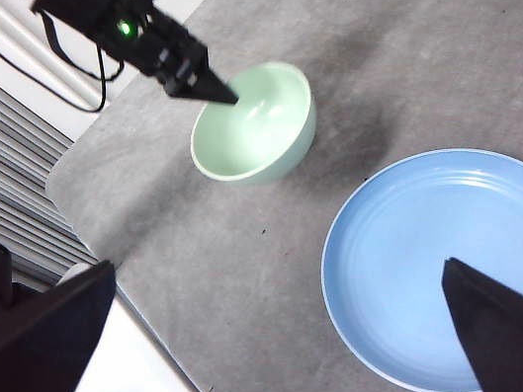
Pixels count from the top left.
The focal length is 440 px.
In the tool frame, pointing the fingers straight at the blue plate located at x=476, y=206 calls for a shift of 16.2 cm right and 9.2 cm down.
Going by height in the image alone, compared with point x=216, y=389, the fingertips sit higher.
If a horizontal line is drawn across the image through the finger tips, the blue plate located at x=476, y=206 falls above it.
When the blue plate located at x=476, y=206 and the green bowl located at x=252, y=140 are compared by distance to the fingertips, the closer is the blue plate.
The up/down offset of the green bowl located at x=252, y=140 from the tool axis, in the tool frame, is 7.7 cm down.
